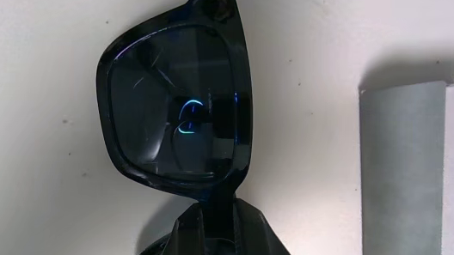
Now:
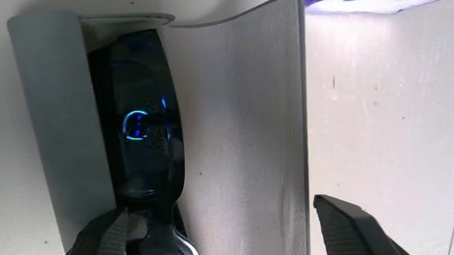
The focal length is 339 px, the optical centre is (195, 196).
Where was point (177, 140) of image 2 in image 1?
moved
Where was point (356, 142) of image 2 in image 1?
out of view
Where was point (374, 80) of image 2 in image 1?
out of view
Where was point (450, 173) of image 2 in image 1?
out of view
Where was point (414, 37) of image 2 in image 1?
out of view
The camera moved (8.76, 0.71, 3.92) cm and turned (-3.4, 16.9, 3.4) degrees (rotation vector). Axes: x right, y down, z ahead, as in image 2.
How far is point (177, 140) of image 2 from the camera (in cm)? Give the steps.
Match in image 1: it moved, so can't triangulate
Depth ≈ 13.1 cm
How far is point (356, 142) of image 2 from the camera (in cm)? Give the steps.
Match in image 1: out of view, so can't triangulate
Depth ≈ 21.9 cm
